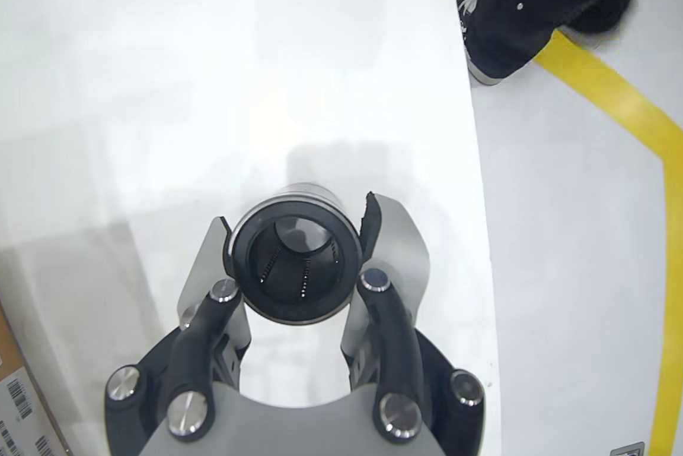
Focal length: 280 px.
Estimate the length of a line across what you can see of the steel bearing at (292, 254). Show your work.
Actual size: about 4.8 cm
Endpoints: (259, 204), (333, 315)
Apparent size = sqrt((333 - 259)^2 + (315 - 204)^2) = 133 px
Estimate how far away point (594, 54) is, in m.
0.63
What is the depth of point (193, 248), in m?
0.18
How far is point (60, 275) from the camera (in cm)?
20.1
